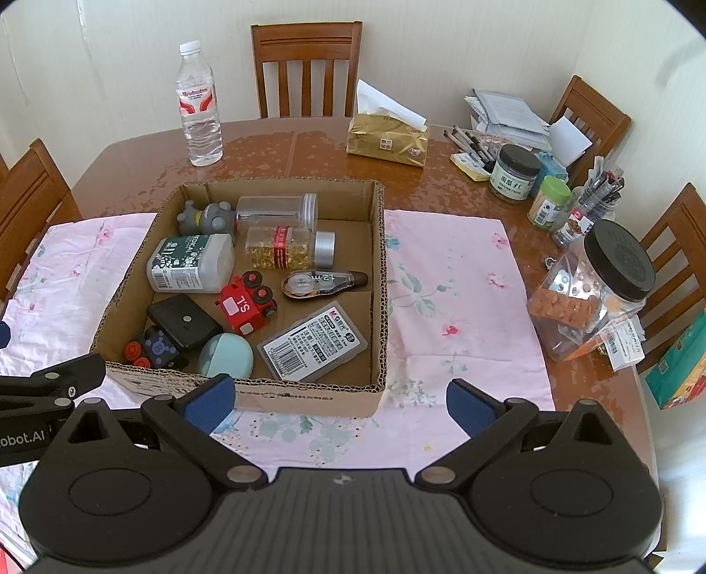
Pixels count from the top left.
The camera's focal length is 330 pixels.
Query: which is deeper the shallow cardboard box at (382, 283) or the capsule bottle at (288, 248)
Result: Depth comparison of the shallow cardboard box at (382, 283) and the capsule bottle at (288, 248): the farther is the capsule bottle.
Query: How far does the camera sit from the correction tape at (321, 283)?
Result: Relative to the camera, the correction tape at (321, 283) sits at a depth of 32.7 centimetres.
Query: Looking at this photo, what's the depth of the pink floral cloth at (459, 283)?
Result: From where the picture was taken, the pink floral cloth at (459, 283) is about 37.1 centimetres away.
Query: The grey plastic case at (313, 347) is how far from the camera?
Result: The distance between the lens and the grey plastic case at (313, 347) is 29.1 centimetres.
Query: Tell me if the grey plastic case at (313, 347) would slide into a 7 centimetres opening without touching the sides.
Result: Yes.
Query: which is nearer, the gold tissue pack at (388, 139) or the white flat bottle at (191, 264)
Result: Of the gold tissue pack at (388, 139) and the white flat bottle at (191, 264), the shallower in depth is the white flat bottle.
